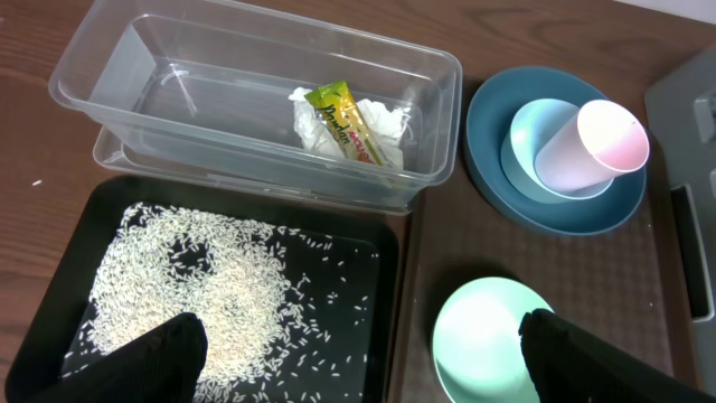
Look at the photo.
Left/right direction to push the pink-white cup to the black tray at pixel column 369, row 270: left.
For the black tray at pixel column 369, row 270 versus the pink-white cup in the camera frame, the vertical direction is down.
